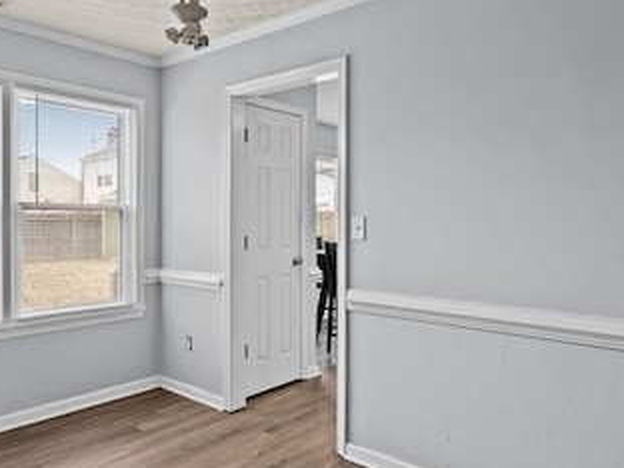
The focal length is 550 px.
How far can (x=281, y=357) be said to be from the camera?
4230 millimetres

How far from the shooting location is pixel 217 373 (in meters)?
3.78

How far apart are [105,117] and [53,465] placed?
225cm

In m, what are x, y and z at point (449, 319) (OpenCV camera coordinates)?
(0.63, 0.40, 2.69)

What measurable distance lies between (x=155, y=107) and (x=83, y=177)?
0.80 metres

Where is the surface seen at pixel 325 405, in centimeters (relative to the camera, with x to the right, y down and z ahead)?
(7, 118, 389)

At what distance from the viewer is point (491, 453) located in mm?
2600

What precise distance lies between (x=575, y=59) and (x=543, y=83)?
14cm

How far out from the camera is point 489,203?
101 inches

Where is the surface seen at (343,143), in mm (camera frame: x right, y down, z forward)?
(156, -503, 3026)

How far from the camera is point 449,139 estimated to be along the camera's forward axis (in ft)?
8.80

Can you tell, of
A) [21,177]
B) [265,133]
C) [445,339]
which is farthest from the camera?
[265,133]

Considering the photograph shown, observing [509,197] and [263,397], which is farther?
[263,397]

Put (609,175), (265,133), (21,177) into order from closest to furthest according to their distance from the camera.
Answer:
(609,175) → (21,177) → (265,133)

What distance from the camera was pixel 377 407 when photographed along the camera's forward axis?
2.98 metres

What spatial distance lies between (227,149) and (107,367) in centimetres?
174

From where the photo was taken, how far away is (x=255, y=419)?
358 centimetres

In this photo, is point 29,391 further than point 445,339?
Yes

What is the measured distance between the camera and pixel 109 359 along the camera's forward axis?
377 cm

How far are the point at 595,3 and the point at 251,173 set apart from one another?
88.8 inches

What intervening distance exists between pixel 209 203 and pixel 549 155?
2.20m

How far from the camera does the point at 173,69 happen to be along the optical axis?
13.1 ft

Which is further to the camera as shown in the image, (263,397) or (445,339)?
(263,397)
